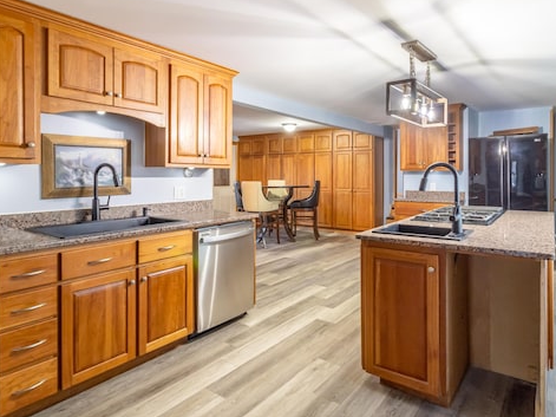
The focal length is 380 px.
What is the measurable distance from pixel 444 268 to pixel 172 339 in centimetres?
186

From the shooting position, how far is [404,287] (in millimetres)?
2025

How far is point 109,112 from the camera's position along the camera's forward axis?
8.90 feet

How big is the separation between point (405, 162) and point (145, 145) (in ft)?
12.7

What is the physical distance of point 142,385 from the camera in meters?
2.31

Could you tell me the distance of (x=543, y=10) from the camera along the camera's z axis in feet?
7.11

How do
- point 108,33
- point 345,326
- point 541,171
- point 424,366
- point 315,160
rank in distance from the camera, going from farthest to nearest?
point 315,160, point 541,171, point 345,326, point 108,33, point 424,366

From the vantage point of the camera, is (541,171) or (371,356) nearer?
(371,356)

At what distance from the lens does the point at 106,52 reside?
2577mm

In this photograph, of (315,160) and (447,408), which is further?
(315,160)

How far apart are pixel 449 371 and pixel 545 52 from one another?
264 centimetres

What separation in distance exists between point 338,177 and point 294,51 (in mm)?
5278

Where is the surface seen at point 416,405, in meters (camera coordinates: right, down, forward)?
(0.75, 1.07, 2.04)

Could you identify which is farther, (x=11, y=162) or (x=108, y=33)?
(x=108, y=33)

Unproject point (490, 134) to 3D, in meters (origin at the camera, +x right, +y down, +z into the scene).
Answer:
(3.34, -1.17, 5.71)

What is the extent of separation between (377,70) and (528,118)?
11.1 ft

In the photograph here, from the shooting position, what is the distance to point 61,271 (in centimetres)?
208

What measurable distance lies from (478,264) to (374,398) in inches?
40.6

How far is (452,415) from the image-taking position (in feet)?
6.38

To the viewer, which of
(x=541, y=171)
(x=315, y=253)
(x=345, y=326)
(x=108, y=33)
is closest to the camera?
(x=108, y=33)

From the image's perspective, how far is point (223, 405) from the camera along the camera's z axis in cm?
209

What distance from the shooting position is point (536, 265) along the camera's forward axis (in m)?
2.08

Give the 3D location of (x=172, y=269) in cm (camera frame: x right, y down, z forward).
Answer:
(-72, 42, 265)
